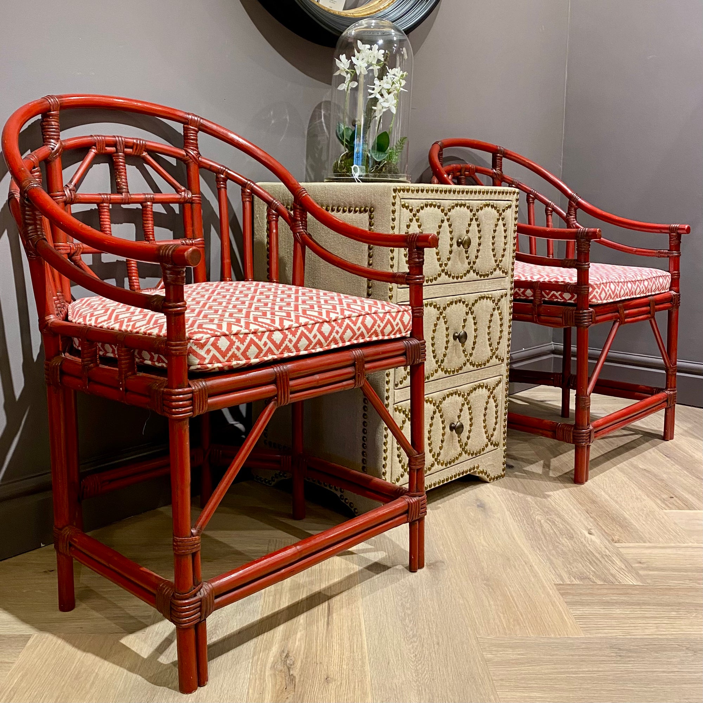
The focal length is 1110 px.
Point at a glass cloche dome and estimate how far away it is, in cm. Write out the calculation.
Pixel: (370, 103)
Edges: (366, 180), (376, 20)
Span in the image = sqrt((376 - 366)^2 + (180 - 20)^2) = 160 px
Real span: about 34.5 cm
Depth = focal length * real span / span in the image = 1110 * 34.5 / 160 = 239.3 cm
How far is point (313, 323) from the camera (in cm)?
178.5
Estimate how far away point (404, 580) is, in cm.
198.0
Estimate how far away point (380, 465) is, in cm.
215.2
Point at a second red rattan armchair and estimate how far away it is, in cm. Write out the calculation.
Pixel: (581, 298)
Edges: (494, 144), (665, 436)
Span in the image = sqrt((665 - 494)^2 + (436 - 144)^2) = 338 px
Real span: about 76.8 cm
Depth = focal length * real span / span in the image = 1110 * 76.8 / 338 = 252.2 cm
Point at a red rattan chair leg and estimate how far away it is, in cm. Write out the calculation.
Pixel: (179, 556)
Edges: (177, 419), (187, 691)
Span in the image = sqrt((187 - 177)^2 + (691 - 419)^2) = 272 px
Real span: about 40.4 cm
Depth = focal length * real span / span in the image = 1110 * 40.4 / 272 = 164.9 cm
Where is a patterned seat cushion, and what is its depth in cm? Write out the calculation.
Pixel: (251, 322)
Edges: (71, 320), (411, 320)
Span in the image = 411 - 71 = 340 px
Real span: about 54.4 cm
Depth = focal length * real span / span in the image = 1110 * 54.4 / 340 = 177.6 cm
